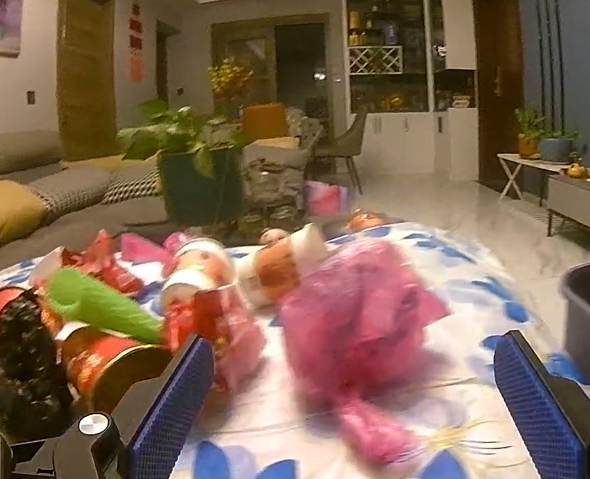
<question>Depth to the spot at pixel (202, 462), please. (in m) Number only.</question>
<answer>0.23</answer>
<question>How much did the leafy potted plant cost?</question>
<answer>Can't tell from the photo.</answer>
<question>Is it the pink bag at pixel (361, 325) or the spot at pixel (587, 123) that's closer to the camera?</question>
<answer>pink bag at pixel (361, 325)</answer>
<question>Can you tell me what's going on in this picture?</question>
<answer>A gripper is reaching over a table with a blue and white floral covering, strewn with crumpled plastic bags, paper cups and other litter, with a sofa, plants and cabinets behind it.</answer>
<question>Estimate the distance from the camera to the spot at pixel (405, 174). (in m) Number only.</question>
<answer>4.96</answer>
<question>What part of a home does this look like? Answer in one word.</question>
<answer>Livingroom</answer>
